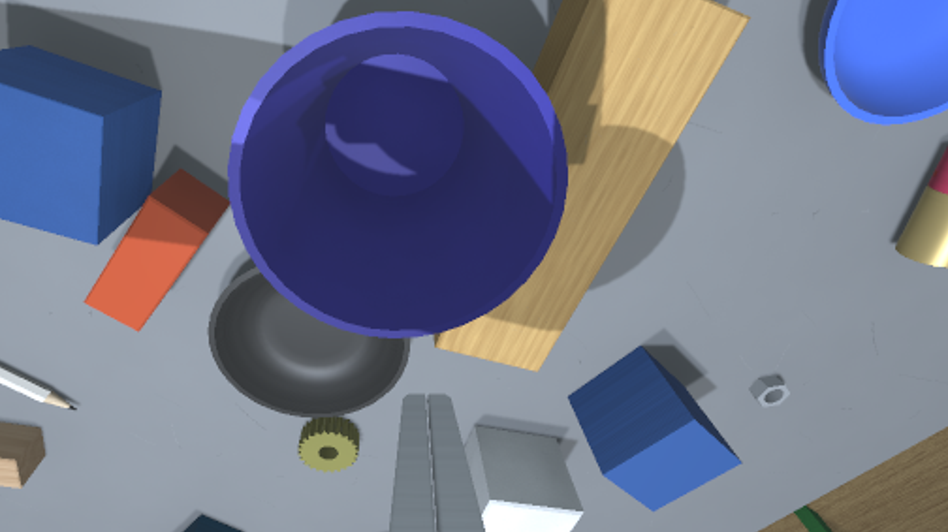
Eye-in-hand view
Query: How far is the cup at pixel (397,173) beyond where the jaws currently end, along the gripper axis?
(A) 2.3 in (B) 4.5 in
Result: B
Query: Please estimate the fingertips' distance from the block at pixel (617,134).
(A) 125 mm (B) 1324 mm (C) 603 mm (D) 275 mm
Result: A
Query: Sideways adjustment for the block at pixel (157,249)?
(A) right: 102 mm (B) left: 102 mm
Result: B
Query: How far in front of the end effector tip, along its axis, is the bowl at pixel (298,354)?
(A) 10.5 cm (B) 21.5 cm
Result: A
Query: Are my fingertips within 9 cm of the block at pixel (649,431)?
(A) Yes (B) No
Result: B
